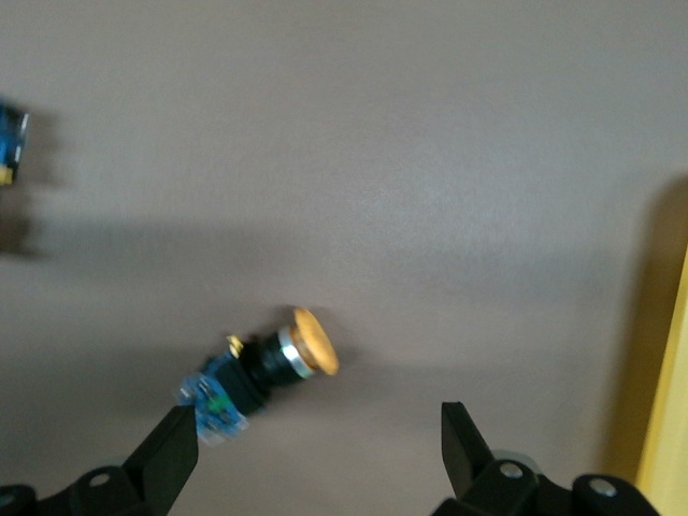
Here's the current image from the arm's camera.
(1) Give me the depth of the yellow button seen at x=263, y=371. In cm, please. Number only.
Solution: 20.6
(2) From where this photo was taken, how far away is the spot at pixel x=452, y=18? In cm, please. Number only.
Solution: 22.9
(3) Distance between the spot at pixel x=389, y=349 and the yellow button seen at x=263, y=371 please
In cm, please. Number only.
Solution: 7.5
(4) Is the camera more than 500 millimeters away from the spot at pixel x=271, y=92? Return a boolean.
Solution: False
